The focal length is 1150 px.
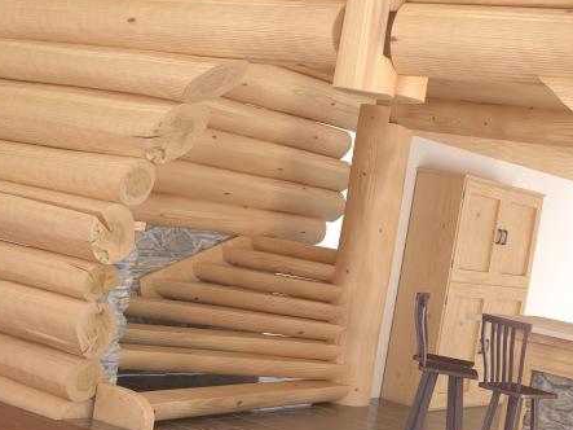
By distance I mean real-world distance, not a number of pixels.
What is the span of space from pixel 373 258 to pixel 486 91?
7.39 feet

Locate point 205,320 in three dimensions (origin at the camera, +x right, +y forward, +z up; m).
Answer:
(-0.74, 10.65, -0.97)

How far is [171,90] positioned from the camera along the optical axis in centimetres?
824

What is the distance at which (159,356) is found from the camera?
371 inches

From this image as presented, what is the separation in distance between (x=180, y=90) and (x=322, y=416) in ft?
11.6

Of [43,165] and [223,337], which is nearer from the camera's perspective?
[43,165]

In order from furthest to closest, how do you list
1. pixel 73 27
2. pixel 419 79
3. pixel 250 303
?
1. pixel 250 303
2. pixel 73 27
3. pixel 419 79

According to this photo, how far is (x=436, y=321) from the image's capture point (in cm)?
1145

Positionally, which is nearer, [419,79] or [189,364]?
[419,79]

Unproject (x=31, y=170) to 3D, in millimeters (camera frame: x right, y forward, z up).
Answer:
(-1968, 9168, 344)

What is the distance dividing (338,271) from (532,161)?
374 centimetres

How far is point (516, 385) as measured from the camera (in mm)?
7747

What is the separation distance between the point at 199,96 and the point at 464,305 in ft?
15.3

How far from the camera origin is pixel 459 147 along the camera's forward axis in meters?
12.4

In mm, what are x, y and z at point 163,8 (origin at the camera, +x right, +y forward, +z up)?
(-862, 8297, 1462)

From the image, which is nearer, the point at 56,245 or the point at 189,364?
the point at 56,245

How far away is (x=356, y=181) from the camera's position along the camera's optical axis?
1115 centimetres

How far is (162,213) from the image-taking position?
424 inches

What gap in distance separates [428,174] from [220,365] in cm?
317

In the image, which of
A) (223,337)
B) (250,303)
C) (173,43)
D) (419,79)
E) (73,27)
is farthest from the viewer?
(250,303)

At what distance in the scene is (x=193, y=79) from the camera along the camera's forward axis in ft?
26.5

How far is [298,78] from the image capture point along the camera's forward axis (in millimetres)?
11932

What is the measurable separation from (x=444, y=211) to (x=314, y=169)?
1601 mm
